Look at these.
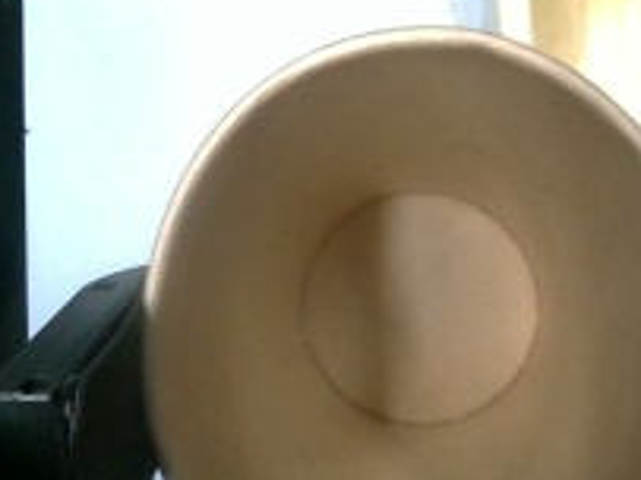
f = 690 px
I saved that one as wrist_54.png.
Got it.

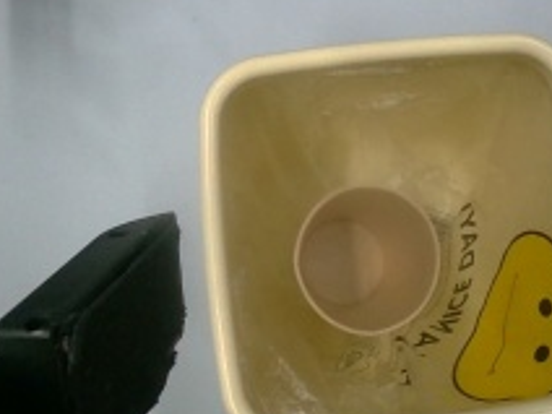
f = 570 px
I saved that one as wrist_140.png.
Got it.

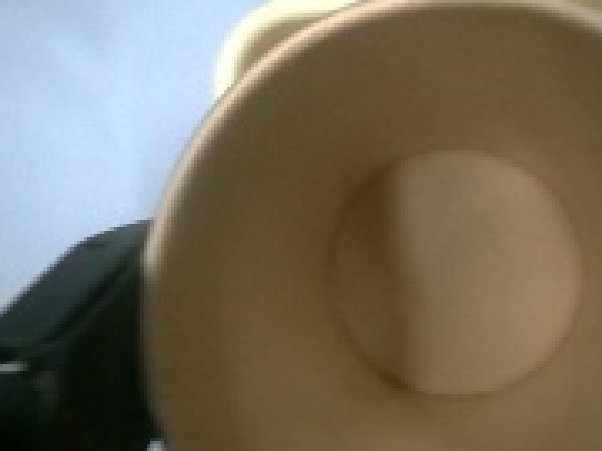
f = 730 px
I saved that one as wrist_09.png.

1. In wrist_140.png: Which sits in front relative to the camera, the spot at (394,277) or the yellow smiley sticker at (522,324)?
The yellow smiley sticker at (522,324)
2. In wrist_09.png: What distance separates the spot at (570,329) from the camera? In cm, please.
Approx. 14.3 cm
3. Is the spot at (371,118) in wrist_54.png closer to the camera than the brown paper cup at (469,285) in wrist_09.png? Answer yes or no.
Yes
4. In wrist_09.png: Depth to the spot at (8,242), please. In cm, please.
Approx. 37.5 cm
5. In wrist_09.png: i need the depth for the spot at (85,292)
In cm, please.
Approx. 7.9 cm
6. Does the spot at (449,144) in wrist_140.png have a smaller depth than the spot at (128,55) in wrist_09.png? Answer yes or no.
Yes
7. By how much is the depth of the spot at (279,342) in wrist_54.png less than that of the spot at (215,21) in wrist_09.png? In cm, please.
24.8 cm
